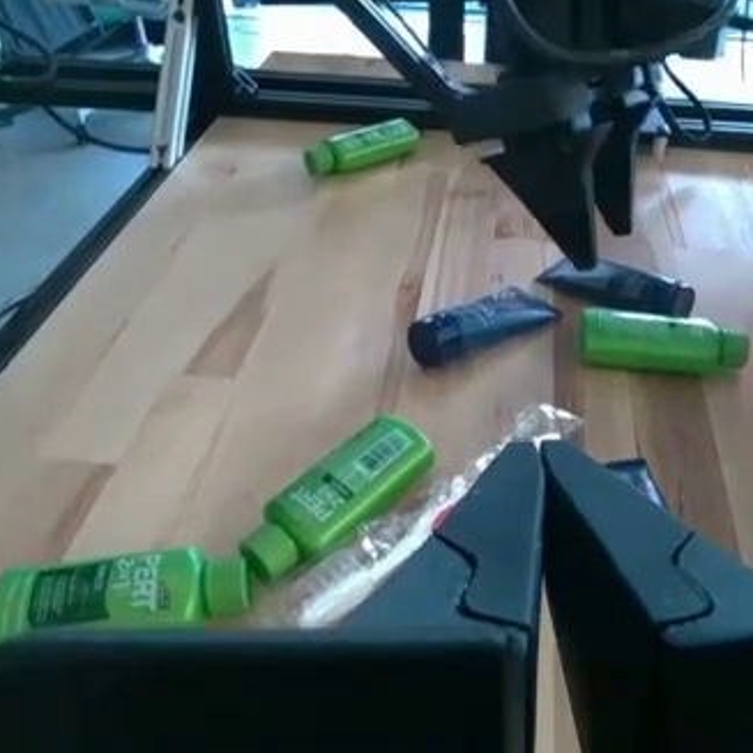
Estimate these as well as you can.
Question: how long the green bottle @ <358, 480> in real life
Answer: In real life, the green bottle @ <358, 480> is about 9.6 cm long.

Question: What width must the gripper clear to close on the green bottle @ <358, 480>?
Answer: The physical width of the green bottle @ <358, 480> comes out to 3.3 cm.

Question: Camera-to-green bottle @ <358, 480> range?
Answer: The distance from the camera to the green bottle @ <358, 480> is 34.1 cm.

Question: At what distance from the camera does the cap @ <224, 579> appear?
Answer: The photo places the cap @ <224, 579> at a depth of 30.2 cm.

